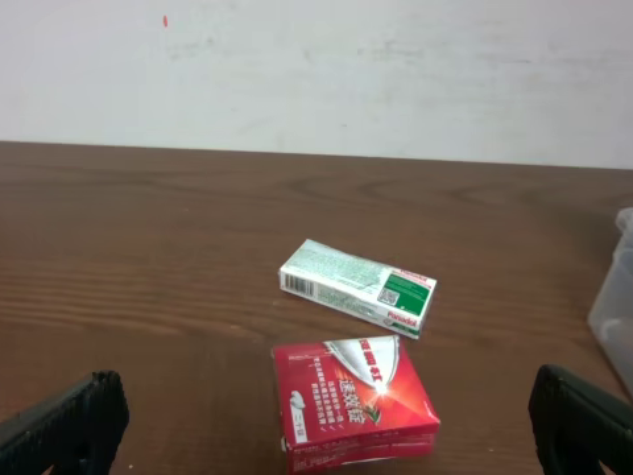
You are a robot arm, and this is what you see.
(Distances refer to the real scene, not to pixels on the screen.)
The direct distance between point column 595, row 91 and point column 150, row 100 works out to 22.9 inches.
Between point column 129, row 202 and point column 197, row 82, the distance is 7.2 inches.
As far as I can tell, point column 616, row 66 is 20.7 inches from the camera.
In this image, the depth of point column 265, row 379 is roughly 11.5 inches.
